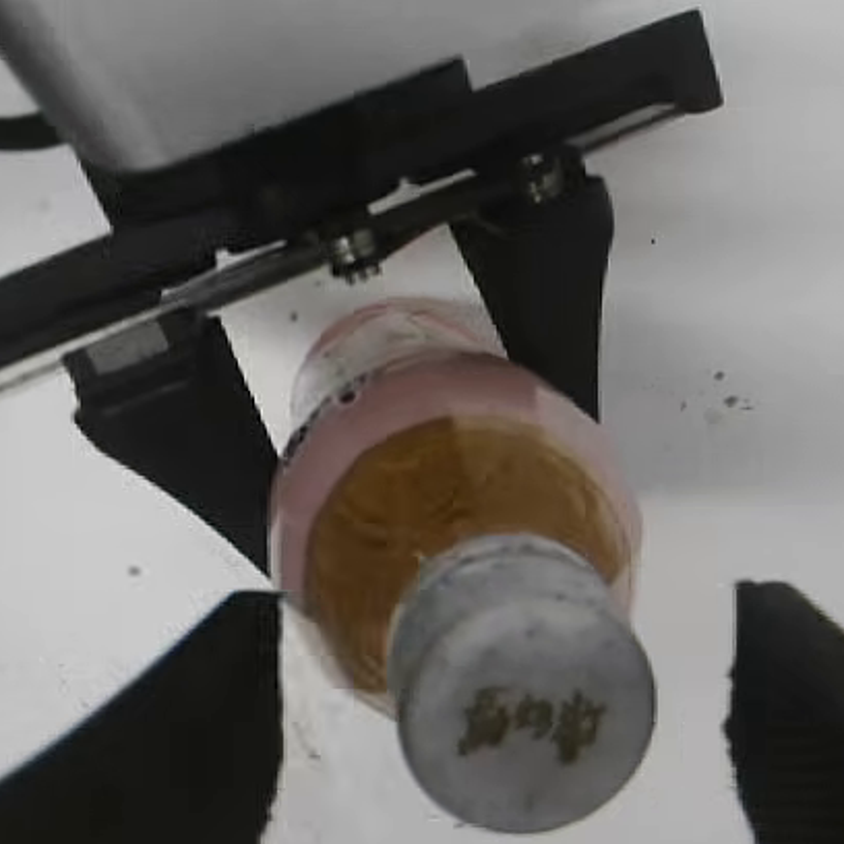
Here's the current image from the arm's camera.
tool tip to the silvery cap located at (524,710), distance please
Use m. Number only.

0.011

